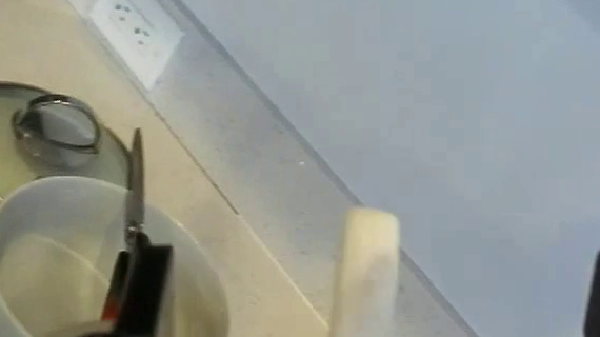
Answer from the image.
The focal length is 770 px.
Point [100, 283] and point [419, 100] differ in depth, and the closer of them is point [100, 283].
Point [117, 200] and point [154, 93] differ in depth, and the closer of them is point [117, 200].
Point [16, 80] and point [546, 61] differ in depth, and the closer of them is point [546, 61].
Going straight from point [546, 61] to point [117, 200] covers 13.1in.
